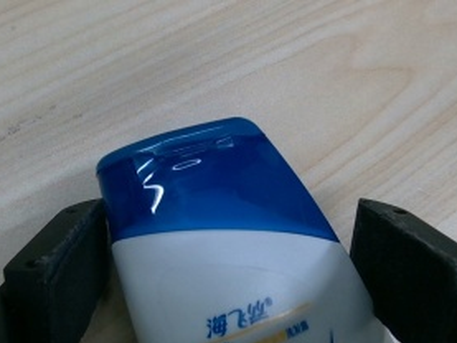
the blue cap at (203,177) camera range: 8.1 cm
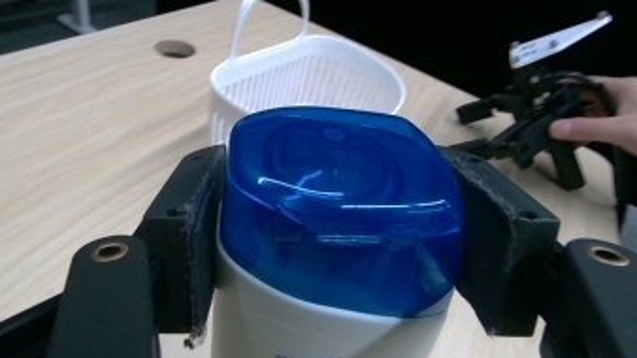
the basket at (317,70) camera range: 37.3 cm
